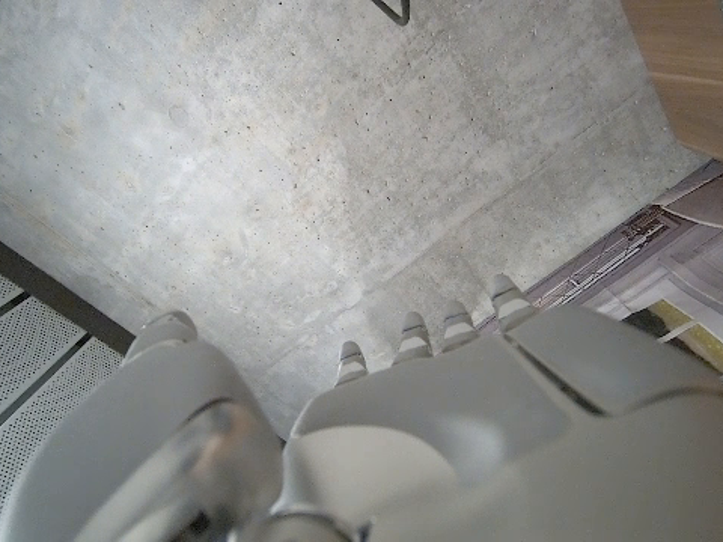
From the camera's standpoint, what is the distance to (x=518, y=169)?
80.6 cm

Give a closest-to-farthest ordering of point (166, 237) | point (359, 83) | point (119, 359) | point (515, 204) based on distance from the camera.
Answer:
point (359, 83) → point (515, 204) → point (166, 237) → point (119, 359)

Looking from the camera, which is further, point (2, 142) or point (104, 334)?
point (104, 334)

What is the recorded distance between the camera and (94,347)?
3.444 feet

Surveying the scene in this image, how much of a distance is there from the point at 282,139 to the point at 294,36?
19.5 centimetres

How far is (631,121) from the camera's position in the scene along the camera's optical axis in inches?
29.23

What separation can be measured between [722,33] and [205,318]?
1283 millimetres

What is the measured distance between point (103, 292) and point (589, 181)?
1.44 meters

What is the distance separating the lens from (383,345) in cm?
109.7

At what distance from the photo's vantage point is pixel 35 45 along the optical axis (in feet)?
2.46

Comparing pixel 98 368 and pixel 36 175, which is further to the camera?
pixel 98 368

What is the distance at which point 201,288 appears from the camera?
1.04 m

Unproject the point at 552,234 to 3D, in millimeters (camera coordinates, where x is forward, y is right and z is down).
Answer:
(874, 491, -86)

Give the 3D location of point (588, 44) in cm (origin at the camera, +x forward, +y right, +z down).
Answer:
(68.6, 45.1, -41.4)

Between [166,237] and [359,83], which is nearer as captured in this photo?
[359,83]

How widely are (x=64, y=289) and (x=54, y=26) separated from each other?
0.71m

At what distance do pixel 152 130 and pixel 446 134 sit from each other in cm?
71.0

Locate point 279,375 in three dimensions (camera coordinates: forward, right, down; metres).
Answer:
(1.209, -0.300, 0.353)

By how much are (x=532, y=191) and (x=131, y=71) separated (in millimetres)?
971

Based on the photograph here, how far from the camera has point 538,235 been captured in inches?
34.61

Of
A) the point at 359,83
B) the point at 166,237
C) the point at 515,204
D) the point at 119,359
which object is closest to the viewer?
the point at 359,83

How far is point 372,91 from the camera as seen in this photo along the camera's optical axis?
2.466 feet

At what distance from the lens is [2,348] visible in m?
0.88
